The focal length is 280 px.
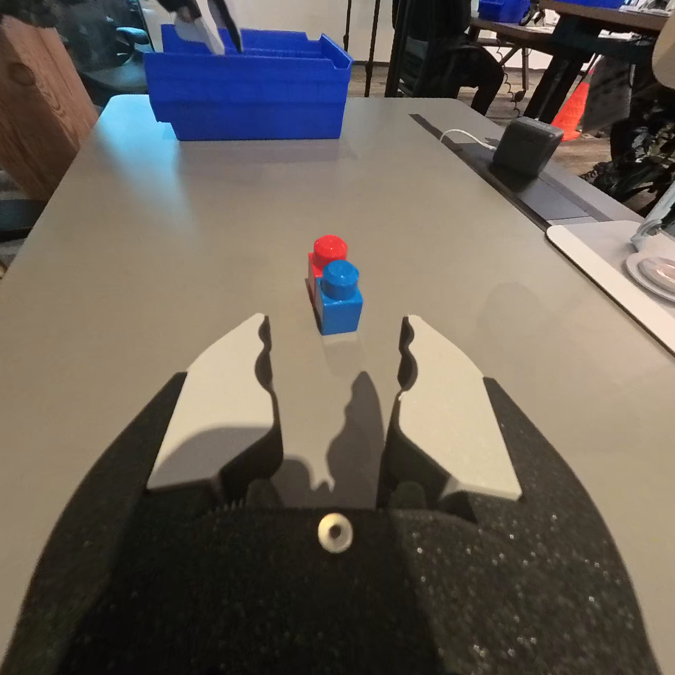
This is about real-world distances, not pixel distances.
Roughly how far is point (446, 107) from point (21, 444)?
34.85 inches

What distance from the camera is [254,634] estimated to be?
0.039 meters

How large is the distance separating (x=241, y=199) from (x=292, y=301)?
19.0cm

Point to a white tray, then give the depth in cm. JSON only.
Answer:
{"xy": [613, 263], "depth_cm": 32.5}

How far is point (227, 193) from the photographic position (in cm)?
36.4

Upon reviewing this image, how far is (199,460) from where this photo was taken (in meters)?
0.064

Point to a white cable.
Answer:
(461,131)

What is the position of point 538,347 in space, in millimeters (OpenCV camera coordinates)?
(176, 8, 247)

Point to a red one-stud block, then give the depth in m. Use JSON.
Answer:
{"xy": [327, 255], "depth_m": 0.218}

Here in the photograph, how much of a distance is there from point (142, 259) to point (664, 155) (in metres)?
3.166

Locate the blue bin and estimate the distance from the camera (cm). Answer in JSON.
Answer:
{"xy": [248, 95], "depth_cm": 41.4}

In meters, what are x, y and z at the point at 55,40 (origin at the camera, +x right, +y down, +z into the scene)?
(-0.567, -0.598, 0.570)

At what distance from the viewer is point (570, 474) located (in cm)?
6.3

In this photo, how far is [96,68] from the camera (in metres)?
1.724

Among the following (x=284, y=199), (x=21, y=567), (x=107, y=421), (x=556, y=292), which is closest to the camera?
(x=21, y=567)

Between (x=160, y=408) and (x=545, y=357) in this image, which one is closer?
(x=160, y=408)

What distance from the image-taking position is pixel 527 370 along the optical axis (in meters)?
0.233

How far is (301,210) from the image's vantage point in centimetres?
35.3

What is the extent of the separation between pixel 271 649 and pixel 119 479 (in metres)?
0.045

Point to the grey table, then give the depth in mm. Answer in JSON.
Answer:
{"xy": [182, 255], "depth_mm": 287}

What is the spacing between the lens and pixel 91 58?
67.81 inches

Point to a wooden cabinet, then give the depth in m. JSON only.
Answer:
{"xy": [33, 109], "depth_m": 0.547}

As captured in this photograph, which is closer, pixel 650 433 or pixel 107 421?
pixel 107 421
